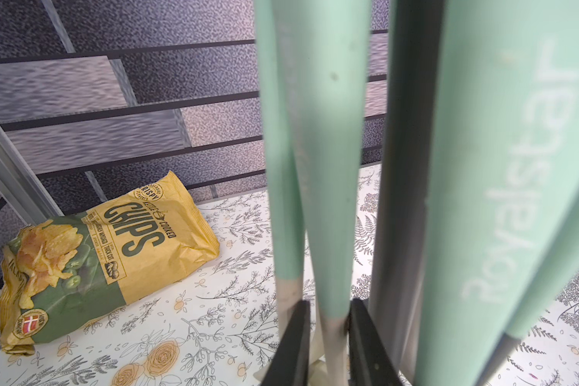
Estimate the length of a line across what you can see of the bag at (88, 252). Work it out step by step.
True size ≈ 15.2 cm
Opposite edges: (70, 215), (116, 308)
Apparent size = √((116 − 70)² + (308 − 215)²) = 104 px
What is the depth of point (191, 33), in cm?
44.6
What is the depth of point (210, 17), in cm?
44.4
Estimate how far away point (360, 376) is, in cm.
6.8
